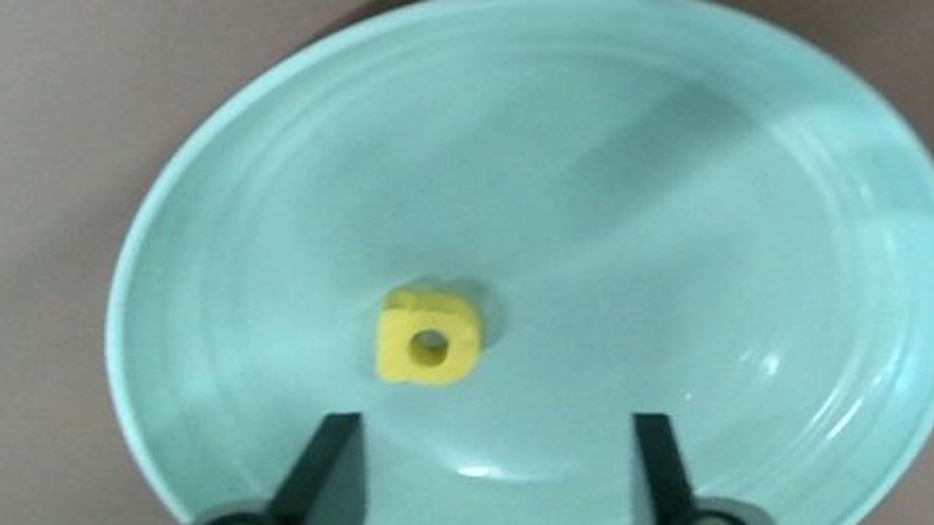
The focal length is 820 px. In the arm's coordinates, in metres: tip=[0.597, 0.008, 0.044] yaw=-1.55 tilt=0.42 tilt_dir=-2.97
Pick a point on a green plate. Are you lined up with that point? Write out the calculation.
Green plate: pixel (818, 263)
Going straight down, the gripper lands at: (494, 303)
Gap right in the image ≈ 0.080 m
Gap up in the image ≈ 0.010 m
Image right, in the arm's axes = (cos(yaw), sin(yaw)) = (cos(-1.55), sin(-1.55)) = (0.021, -1.000)
Image up, in the arm's axes = (-sin(yaw), cos(yaw)) = (1.000, 0.021)
Move = gap right × image right + gap up × image up = 0.080 × (0.021, -1.000) + 0.010 × (1.000, 0.021) = (0.012, -0.080) m
Target = tip + move = (0.597, 0.008) + (0.012, -0.080) = (0.609, -0.072) m
Distance to move = √(0.012² + (-0.080)²) = 0.081 m
Lined up (within 0.02 m)? 0.081 ≥ 0.02, so no
